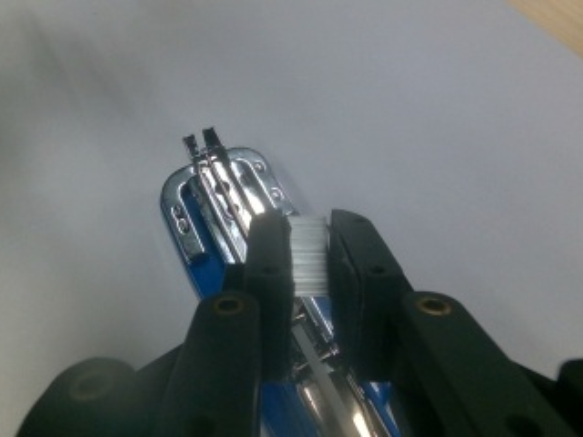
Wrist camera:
### Can you estimate how far point x=172, y=250 is from the stapler at x=221, y=195? [m] Round it. If it isn't there, say unknown.
~0.04 m

### Between point x=330, y=66 and point x=265, y=203, what's the distance? [m] Round it.
~0.11 m

### distance from camera to point x=241, y=77? [m] Round it.
~0.24 m

